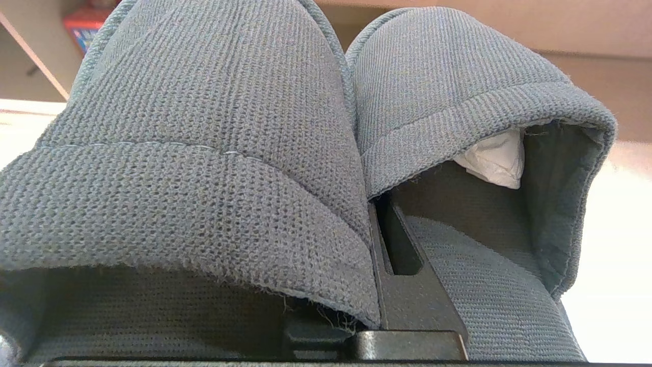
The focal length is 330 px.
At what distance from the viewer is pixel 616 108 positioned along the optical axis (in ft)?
3.23

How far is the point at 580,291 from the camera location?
0.70m

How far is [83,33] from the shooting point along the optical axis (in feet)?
2.57

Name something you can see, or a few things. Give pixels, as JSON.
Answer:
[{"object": "slippers", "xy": [204, 127]}]

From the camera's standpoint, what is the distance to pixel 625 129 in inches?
37.15
